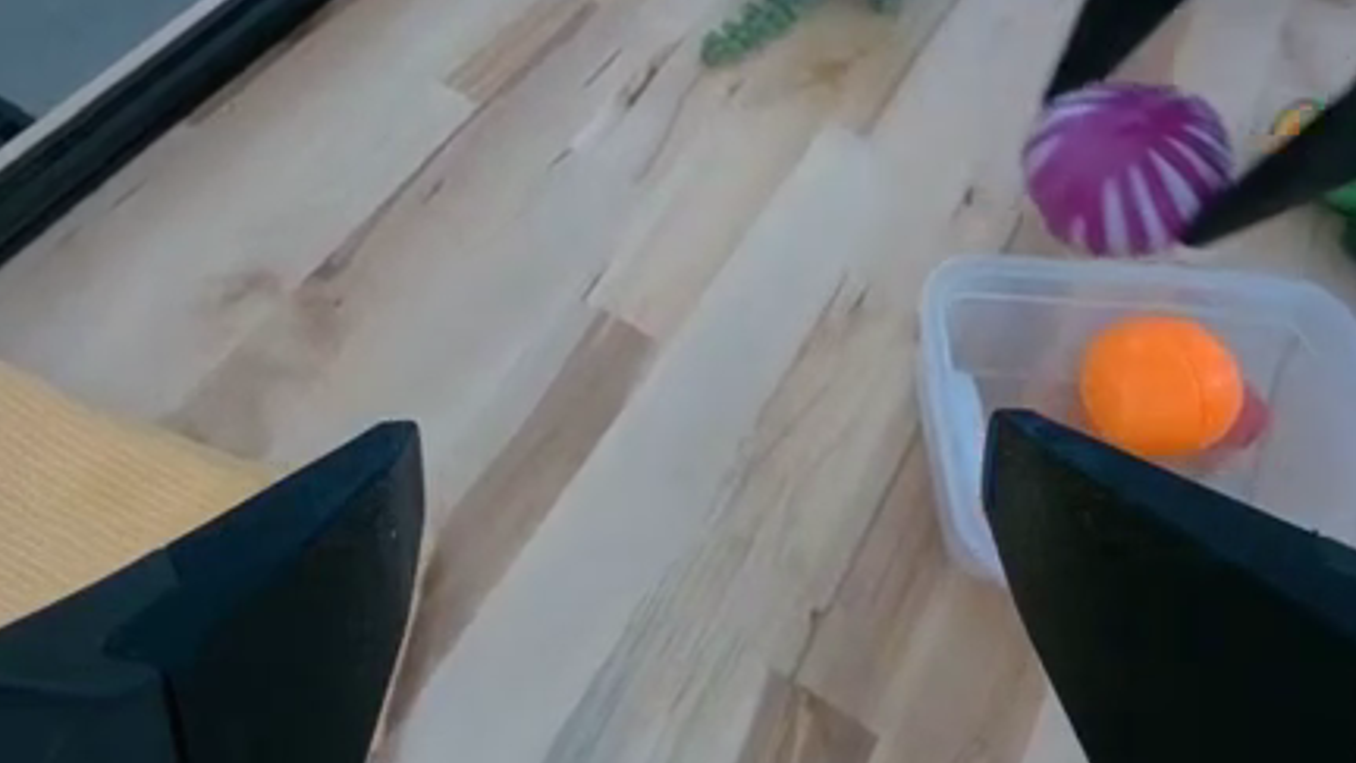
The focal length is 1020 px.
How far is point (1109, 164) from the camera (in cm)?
27.9
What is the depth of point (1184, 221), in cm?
27.6
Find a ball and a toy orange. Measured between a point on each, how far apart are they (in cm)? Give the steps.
Ball: at (1131, 146), depth: about 27.7 cm
Toy orange: at (1156, 381), depth: about 36.5 cm
Difference across the image: about 9.1 cm
Depth difference = 36.5 - 27.7 = 8.8 cm
Total distance = sqrt(difference across the image^2 + depth difference^2) = sqrt(9.1^2 + 8.8^2) = 12.7 cm
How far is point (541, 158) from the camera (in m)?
0.45
